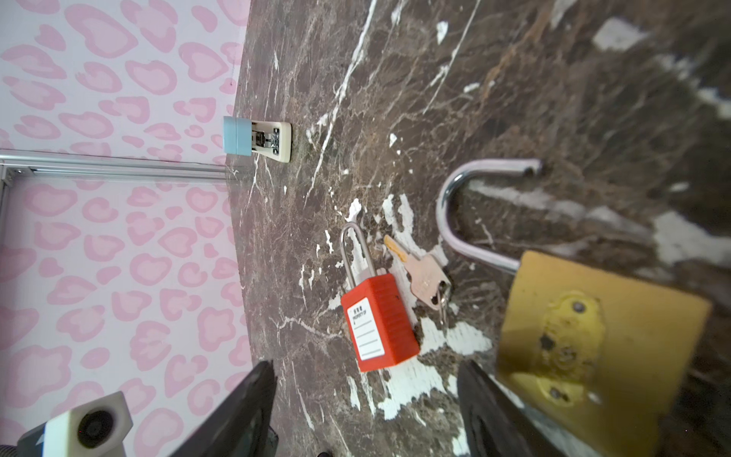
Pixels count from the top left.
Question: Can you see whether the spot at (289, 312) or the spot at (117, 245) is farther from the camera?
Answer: the spot at (117, 245)

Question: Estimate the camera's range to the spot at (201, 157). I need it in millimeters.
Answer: approx. 665 mm

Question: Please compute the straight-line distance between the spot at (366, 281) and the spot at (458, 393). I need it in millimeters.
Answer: approx. 75 mm

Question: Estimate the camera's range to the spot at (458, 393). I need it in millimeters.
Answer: approx. 82 mm

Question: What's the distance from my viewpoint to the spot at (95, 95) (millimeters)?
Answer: approx. 463 mm

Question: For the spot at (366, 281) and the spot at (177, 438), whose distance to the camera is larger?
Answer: the spot at (177, 438)

